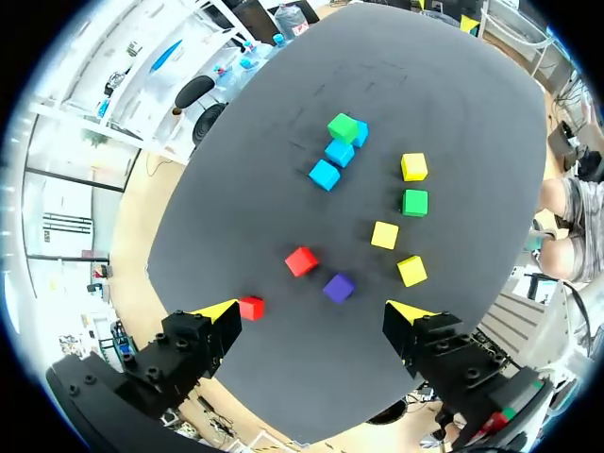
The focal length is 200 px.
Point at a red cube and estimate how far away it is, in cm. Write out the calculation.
Position in the image: (300, 261)
Endpoints: (294, 251), (308, 271)
Apparent span = √((308 − 294)² + (271 − 251)²) = 24 px
True span ≈ 3.4 cm
Distance = focal length × true span / apparent span = 200 × 3.4 / 24 = 28.3 cm
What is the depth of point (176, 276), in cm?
39.9
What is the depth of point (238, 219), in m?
0.345
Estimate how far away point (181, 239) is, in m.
0.398
